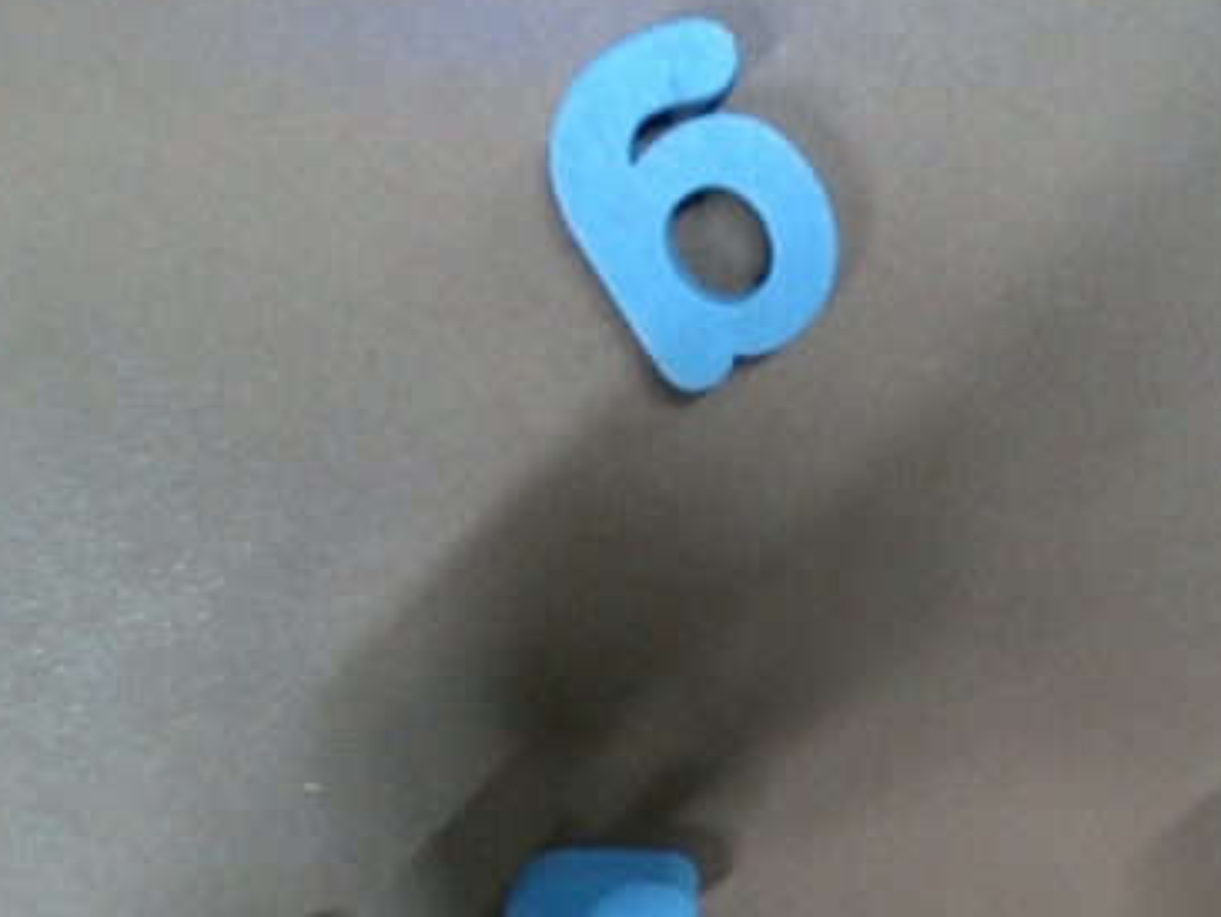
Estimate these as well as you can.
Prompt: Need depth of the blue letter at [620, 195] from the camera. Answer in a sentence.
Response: As far as I can tell, the blue letter at [620, 195] is 12.7 cm from the camera.

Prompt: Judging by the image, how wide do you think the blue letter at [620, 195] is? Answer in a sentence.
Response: The physical width of the blue letter at [620, 195] comes out to 2.2 cm.

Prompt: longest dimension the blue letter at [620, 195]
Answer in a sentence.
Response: The longest measurement of the blue letter at [620, 195] is around 3.2 cm.

